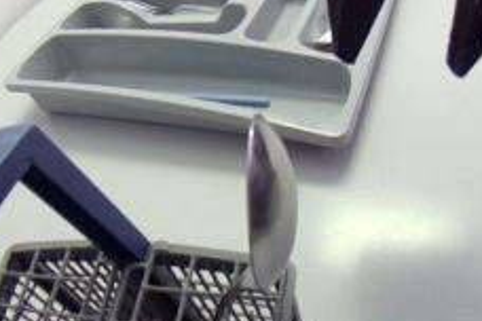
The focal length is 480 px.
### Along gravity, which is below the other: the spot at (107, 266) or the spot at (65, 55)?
spot at (65, 55)

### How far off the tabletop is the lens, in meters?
0.284

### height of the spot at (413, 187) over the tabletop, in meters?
0.000

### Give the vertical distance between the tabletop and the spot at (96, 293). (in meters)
0.115

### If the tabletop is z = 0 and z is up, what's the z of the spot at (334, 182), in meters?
0.000

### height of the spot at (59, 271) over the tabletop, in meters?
0.121

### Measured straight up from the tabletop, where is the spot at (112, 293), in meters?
0.117

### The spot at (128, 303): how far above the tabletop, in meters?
0.116

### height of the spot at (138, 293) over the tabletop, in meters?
0.118

